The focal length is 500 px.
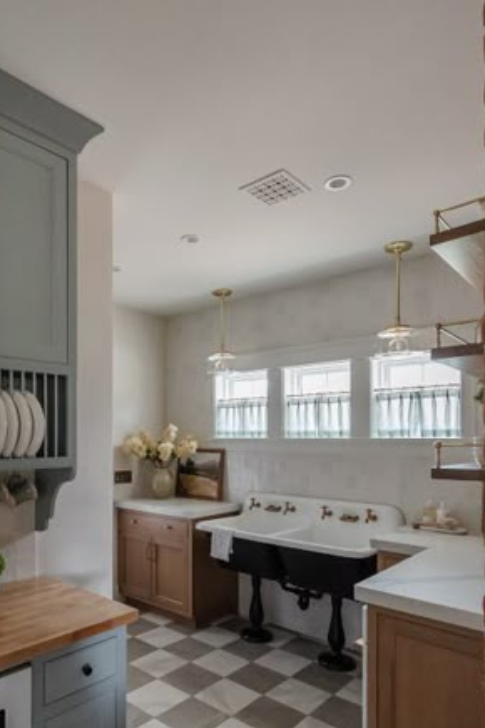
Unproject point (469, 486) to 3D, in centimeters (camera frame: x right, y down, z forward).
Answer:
(128, 72, 292)

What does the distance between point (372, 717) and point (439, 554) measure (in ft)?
2.67

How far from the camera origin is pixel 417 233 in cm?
293

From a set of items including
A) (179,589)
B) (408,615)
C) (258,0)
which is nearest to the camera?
(258,0)

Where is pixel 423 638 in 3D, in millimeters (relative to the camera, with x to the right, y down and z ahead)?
(617, 945, 1663)

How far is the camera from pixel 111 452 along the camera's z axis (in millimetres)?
2180

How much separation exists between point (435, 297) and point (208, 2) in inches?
88.9

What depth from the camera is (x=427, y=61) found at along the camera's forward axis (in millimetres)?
1663

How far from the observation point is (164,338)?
4605 millimetres

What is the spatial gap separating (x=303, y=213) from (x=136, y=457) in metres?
2.50

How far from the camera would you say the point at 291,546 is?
2841 mm

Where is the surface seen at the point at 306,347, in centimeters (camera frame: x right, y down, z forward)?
(44, -9, 368)

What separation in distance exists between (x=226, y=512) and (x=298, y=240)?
6.76 ft

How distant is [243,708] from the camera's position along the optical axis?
2367 mm

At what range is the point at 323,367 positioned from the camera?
12.0 feet

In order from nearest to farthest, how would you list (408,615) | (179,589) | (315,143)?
(408,615) < (315,143) < (179,589)

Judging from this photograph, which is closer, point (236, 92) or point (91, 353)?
point (236, 92)

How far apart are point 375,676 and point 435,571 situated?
0.49 metres

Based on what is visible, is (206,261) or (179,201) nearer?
(179,201)

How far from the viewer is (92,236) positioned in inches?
88.4

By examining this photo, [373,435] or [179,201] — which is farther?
[373,435]

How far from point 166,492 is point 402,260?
250 cm

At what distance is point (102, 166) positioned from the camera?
2.13 metres
